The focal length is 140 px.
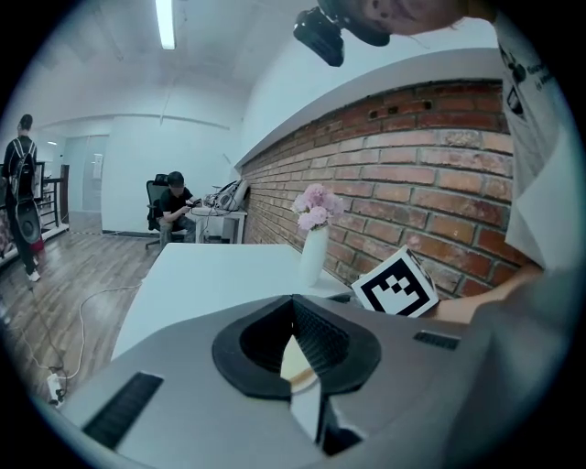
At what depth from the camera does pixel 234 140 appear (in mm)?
2171

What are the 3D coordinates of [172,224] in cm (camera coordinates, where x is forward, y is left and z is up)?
(140.1, 151.0, 10.1)

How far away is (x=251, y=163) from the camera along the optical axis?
1.779 meters

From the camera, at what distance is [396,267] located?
0.118m

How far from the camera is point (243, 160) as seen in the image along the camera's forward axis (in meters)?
1.767

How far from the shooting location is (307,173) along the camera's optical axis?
0.705 metres

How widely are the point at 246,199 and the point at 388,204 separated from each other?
177.0 cm

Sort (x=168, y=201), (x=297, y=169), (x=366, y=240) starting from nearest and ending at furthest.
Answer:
(x=366, y=240) < (x=297, y=169) < (x=168, y=201)

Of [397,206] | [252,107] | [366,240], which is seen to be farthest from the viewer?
[252,107]

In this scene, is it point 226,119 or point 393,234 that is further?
point 226,119

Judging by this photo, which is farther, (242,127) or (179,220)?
(242,127)

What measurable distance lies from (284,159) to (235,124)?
2114 millimetres

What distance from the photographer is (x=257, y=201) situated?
1377mm

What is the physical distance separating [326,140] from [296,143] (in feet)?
1.001

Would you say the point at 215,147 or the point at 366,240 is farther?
the point at 215,147

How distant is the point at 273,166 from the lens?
3.617 ft

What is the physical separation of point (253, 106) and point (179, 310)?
2357 millimetres

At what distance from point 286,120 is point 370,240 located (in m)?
0.738

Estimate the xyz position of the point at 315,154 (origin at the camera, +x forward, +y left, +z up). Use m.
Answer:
(0.653, -0.113, 0.407)

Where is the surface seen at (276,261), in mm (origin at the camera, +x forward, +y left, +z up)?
(558, 72, -118)

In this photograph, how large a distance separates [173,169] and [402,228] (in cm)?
295.9

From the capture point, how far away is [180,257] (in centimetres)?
40.3

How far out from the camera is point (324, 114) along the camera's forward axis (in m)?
0.533
